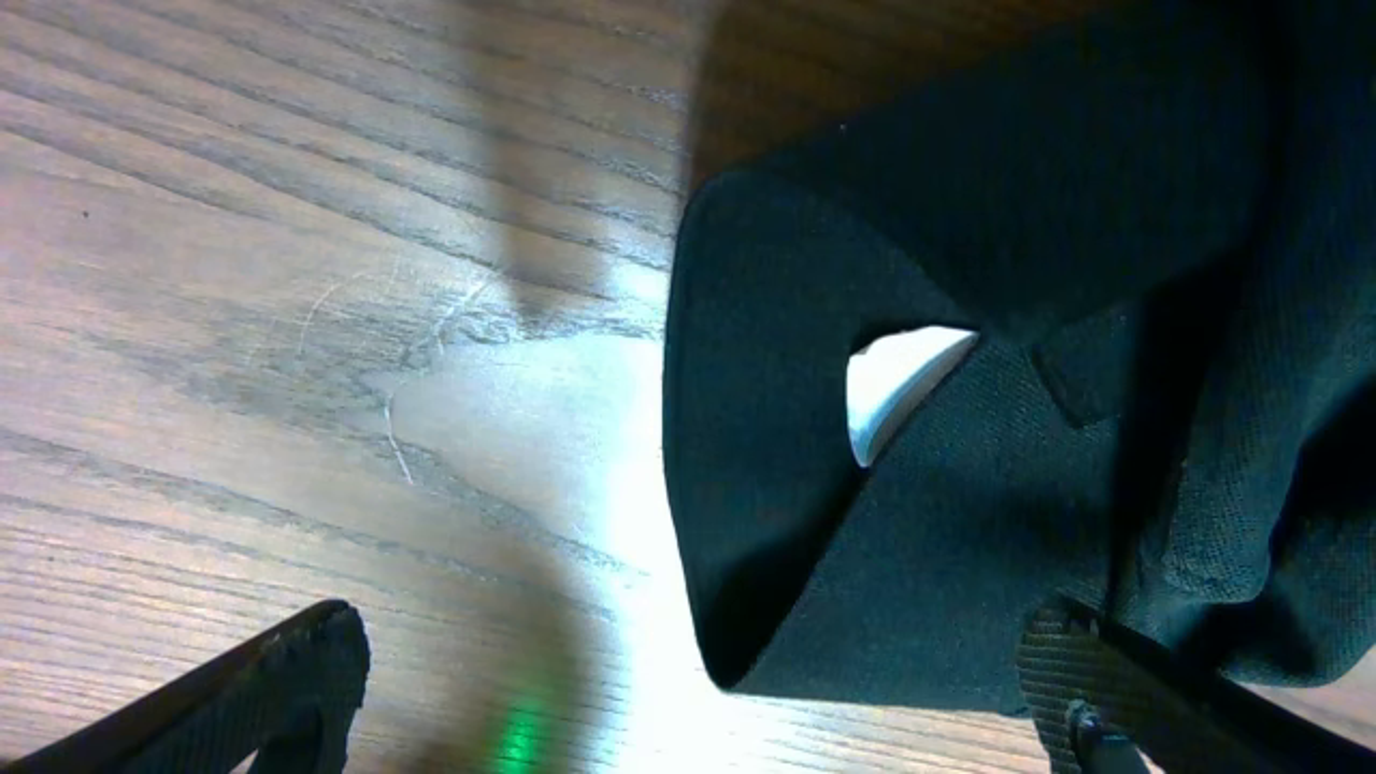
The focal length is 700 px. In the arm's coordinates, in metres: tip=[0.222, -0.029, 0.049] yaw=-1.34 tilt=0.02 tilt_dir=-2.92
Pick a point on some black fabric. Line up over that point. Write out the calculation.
Black fabric: at (1101, 205)
Spot straight below the gripper: (689, 427)
Gap right in the picture ≈ 0.064 m
Gap up in the picture ≈ 0.050 m
Picture right, in the arm's axes = (cos(yaw), sin(yaw)) = (cos(-1.34), sin(-1.34)) = (0.229, -0.973)
Picture up, in the arm's axes = (-sin(yaw), cos(yaw)) = (0.973, 0.229)
Move = gap right × picture right + gap up × picture up = 0.064 × (0.229, -0.973) + 0.050 × (0.973, 0.229) = (0.063, -0.051) m
Target = tip + move = (0.222, -0.029) + (0.063, -0.051) = (0.285, -0.080) m
Length of the move = √(0.063² + (-0.051)²) = 0.081 m
Lined up before the move (within 0.02 m)? 0.081 ≥ 0.02, so no
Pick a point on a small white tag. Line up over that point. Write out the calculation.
Small white tag: at (899, 366)
Spot straight below the gripper: (689, 427)
Gap right in the picture ≈ 0.042 m
Gap up in the picture ≈ 0.014 m
Picture right, in the arm's axes = (cos(yaw), sin(yaw)) = (cos(-1.34), sin(-1.34)) = (0.229, -0.973)
Picture up, in the arm's axes = (-sin(yaw), cos(yaw)) = (0.973, 0.229)
Move = gap right × picture right + gap up × picture up = 0.042 × (0.229, -0.973) + 0.014 × (0.973, 0.229) = (0.023, -0.038) m
Target = tip + move = (0.222, -0.029) + (0.023, -0.038) = (0.245, -0.067) m
Length of the move = √(0.023² + (-0.038)²) = 0.044 m
Lined up before the move (within 0.02 m)? 0.044 ≥ 0.02, so no
